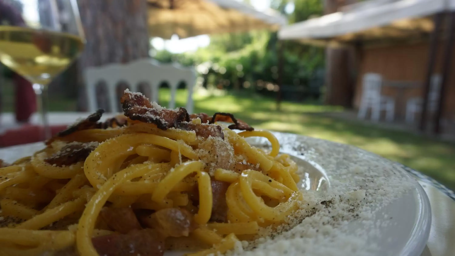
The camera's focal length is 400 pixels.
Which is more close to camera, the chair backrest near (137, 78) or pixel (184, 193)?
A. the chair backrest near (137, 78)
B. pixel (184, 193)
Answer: B. pixel (184, 193)
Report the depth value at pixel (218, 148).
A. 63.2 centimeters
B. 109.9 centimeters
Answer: A. 63.2 centimeters
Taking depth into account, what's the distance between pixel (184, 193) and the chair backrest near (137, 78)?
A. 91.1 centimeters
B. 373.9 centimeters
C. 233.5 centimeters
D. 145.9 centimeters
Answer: A. 91.1 centimeters
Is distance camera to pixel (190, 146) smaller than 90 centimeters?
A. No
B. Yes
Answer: B. Yes
